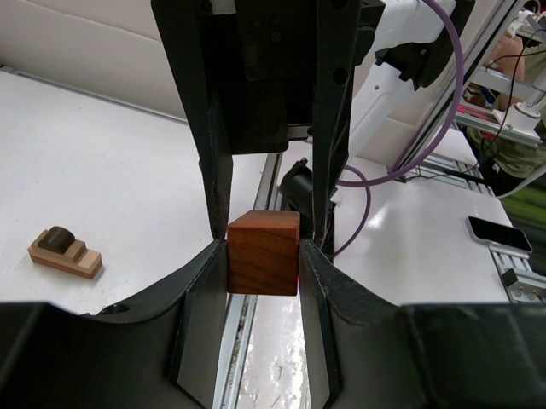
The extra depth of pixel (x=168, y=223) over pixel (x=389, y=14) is 0.246 m.
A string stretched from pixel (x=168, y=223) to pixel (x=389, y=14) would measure 0.448 m.
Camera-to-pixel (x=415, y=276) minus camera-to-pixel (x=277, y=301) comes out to 0.114 m.
